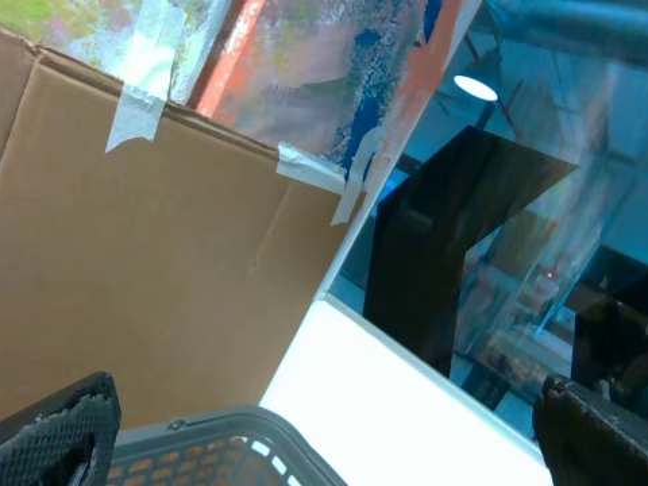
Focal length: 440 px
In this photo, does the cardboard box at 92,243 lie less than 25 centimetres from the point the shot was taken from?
no
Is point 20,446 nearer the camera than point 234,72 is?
yes
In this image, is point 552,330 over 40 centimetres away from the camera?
yes
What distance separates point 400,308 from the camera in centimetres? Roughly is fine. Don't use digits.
eighty-five centimetres
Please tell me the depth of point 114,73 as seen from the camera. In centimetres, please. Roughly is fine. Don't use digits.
forty-three centimetres
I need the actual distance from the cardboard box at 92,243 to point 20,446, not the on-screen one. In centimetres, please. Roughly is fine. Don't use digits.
forty-eight centimetres
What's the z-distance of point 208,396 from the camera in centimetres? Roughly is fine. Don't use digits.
eighty centimetres
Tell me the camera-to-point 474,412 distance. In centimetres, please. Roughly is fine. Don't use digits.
seventy-five centimetres
